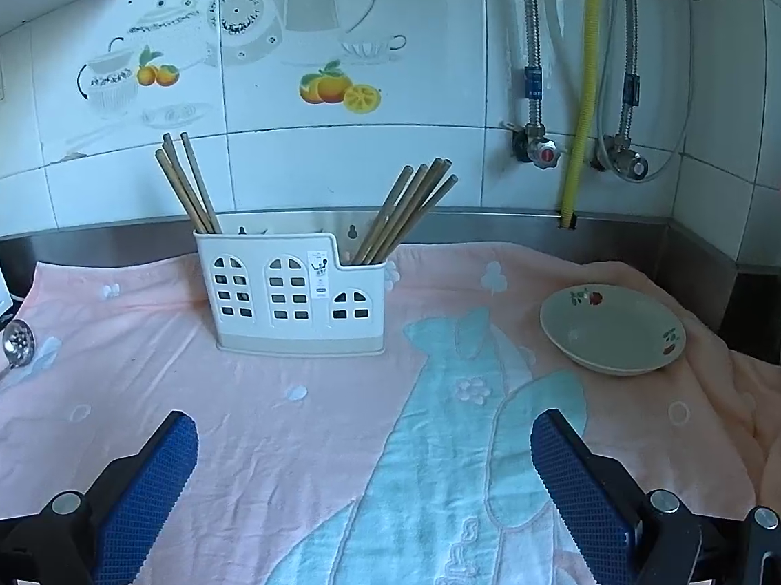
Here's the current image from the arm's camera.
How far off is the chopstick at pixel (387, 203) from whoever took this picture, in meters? 0.350
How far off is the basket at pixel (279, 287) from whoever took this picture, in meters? 0.417
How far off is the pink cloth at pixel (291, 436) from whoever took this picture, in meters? 0.353
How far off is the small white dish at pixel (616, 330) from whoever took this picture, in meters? 0.452
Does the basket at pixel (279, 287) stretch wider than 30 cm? No.
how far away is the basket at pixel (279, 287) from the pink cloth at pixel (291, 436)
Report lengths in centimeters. 14.8
